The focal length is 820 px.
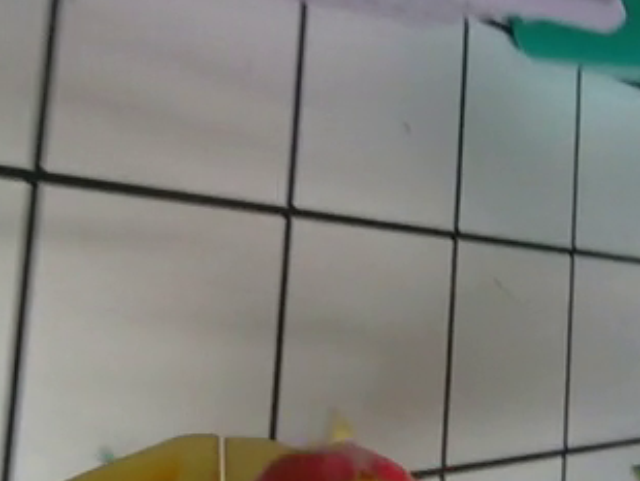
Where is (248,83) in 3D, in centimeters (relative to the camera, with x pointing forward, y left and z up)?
(28.0, 2.5, 5.4)

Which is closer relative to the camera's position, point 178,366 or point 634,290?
point 178,366

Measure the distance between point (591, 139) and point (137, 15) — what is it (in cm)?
28.5

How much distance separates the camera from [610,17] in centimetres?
28.4

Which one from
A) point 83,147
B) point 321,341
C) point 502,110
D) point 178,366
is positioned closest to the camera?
point 83,147

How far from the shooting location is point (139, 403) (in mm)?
253

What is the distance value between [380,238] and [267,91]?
0.080m

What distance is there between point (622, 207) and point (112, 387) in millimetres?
330

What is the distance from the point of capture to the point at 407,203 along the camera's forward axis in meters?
0.343

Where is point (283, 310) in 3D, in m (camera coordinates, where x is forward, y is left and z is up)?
(0.295, 0.014, -0.025)

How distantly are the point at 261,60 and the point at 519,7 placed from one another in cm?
8.7

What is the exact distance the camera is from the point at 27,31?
220 millimetres

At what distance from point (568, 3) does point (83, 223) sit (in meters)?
0.167

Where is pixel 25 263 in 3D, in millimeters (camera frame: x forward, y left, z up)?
(223, 83, -7)

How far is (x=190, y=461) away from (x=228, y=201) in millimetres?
196

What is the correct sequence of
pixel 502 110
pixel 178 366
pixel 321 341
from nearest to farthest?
pixel 178 366, pixel 321 341, pixel 502 110

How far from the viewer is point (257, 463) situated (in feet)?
0.278

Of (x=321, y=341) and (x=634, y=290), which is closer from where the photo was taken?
(x=321, y=341)

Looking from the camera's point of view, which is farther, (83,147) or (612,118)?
(612,118)

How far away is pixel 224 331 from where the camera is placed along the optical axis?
0.905ft

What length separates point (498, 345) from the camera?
0.392 metres

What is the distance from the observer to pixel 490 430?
38.8 cm

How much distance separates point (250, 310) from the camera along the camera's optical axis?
284 millimetres
